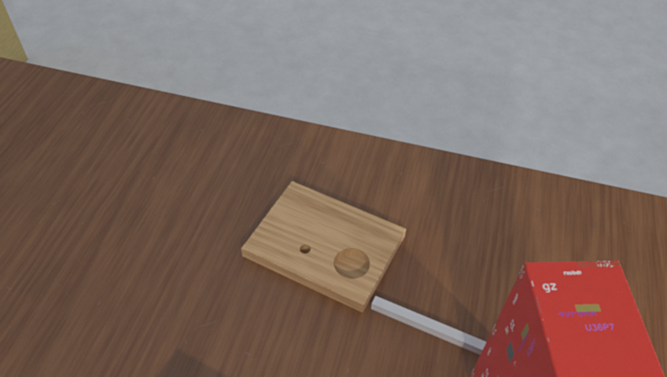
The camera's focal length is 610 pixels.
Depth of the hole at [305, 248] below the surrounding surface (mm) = 13 mm
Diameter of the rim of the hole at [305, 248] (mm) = 11 mm
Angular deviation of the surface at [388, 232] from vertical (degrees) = 90 degrees
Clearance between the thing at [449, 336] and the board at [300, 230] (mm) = 5 mm
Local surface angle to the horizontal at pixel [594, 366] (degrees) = 0 degrees
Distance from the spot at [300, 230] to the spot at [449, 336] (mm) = 181 mm
